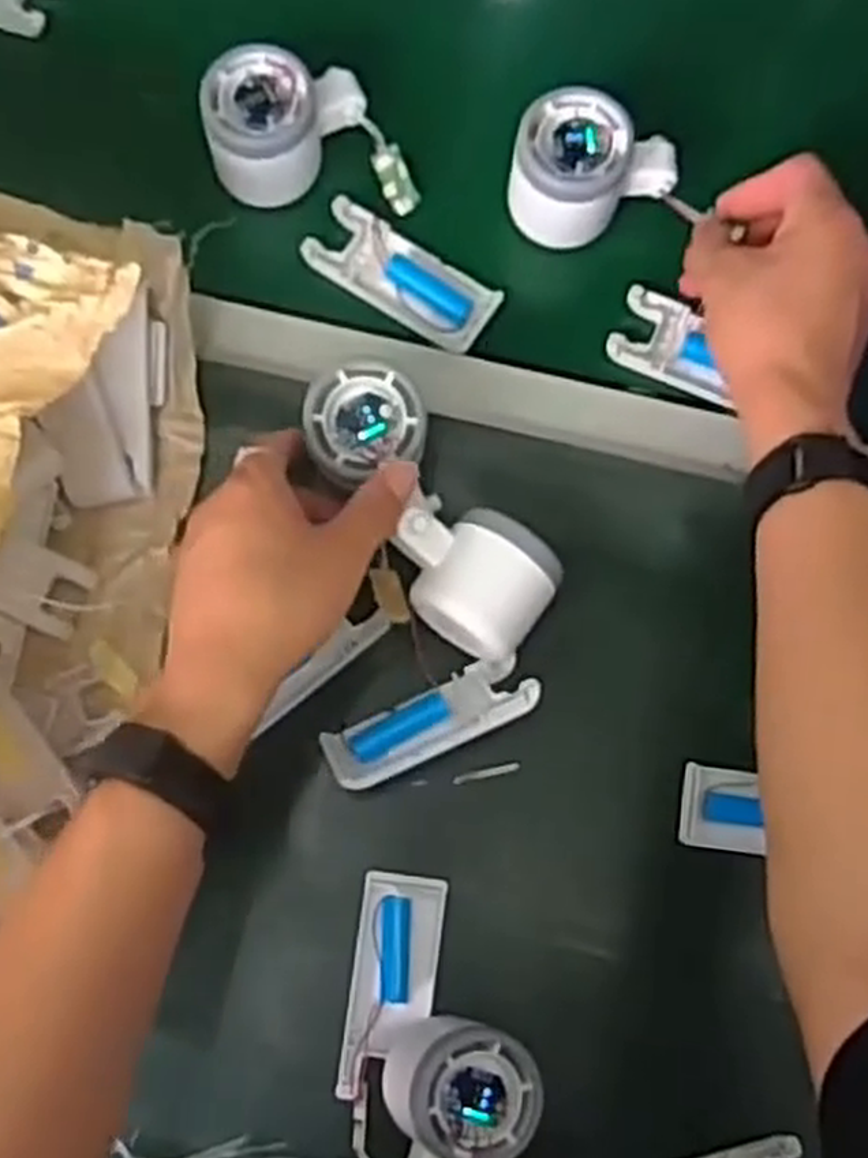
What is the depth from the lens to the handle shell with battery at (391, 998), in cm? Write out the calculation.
Opposite edges: (384, 872), (351, 1101)
Actual size across the line of sight ≈ 10.9 cm
Size in the image = sqrt((384 - 351)^2 + (1101 - 872)^2) = 231 px
Focal length ≈ 1090 px
Depth = focal length * actual size / size in the image = 1090 * 10.9 / 231 = 51.4 cm
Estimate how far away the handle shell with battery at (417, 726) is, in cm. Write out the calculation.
Opposite edges: (330, 772), (535, 677)
Actual size across the line of sight ≈ 10.8 cm
Size in the image = sqrt((535 - 330)^2 + (772 - 677)^2) = 226 px
Depth = focal length * actual size / size in the image = 1090 * 10.8 / 226 = 52.1 cm
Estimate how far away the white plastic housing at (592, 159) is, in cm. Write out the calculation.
Opposite edges: (508, 172), (679, 172)
Actual size across the line of sight ≈ 8.7 cm
Size in the image = 679 - 508 = 171 px
Depth = focal length * actual size / size in the image = 1090 * 8.7 / 171 = 55.5 cm
